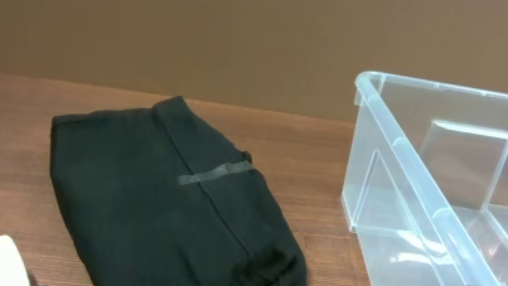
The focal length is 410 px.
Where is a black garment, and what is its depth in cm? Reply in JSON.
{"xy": [188, 248], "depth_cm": 29.4}
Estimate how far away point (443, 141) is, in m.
0.427
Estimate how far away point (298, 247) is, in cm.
33.6
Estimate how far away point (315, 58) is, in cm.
58.1
